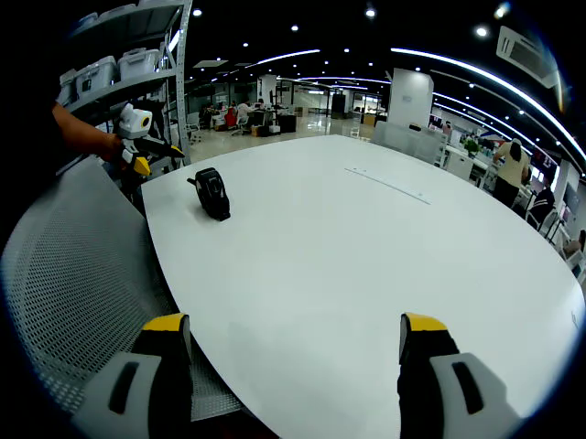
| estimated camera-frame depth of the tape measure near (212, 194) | 33.6 centimetres |
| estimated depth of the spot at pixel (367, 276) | 25.7 centimetres |
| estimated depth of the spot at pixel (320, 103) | 545.3 centimetres |
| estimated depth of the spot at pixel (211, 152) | 325.2 centimetres |
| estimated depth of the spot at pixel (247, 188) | 46.1 centimetres |
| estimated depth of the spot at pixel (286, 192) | 45.1 centimetres |
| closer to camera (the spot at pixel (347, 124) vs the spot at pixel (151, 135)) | the spot at pixel (151, 135) |
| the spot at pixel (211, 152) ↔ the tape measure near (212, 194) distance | 352.1 centimetres |
